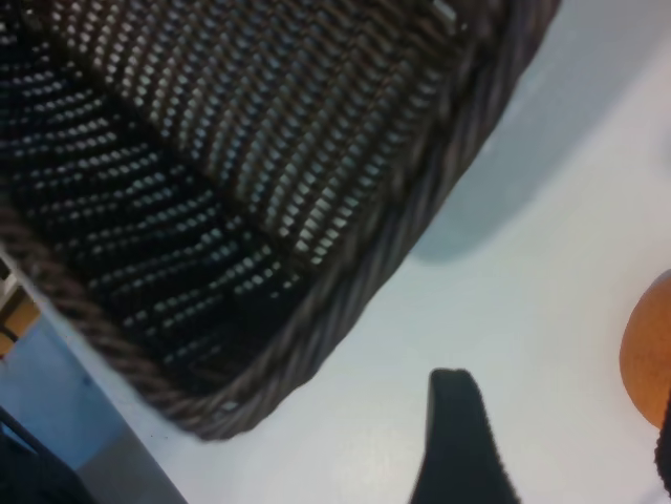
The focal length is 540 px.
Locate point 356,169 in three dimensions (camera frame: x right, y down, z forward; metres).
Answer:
(0.009, -0.035, 0.271)

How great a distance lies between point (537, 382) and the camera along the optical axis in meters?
0.271

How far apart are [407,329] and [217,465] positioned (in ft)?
0.436

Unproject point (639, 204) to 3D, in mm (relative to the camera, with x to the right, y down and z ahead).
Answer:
(139, -16, 252)

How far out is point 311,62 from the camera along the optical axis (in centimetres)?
27.6

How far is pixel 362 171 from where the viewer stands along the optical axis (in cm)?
27.1

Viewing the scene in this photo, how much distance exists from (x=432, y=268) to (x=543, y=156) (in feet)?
0.247

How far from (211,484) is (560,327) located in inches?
8.13

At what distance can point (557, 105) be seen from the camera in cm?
25.6

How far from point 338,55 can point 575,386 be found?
7.98 inches

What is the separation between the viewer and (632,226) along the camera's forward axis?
0.255 m

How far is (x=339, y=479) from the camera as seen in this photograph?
290mm

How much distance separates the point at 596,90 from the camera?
0.824 ft

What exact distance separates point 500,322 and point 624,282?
0.060 m

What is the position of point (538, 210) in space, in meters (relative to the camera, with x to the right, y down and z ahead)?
(0.096, -0.014, 0.261)

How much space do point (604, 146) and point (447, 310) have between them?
0.350 feet

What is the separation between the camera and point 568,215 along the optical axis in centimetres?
25.9

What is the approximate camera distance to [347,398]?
0.288m
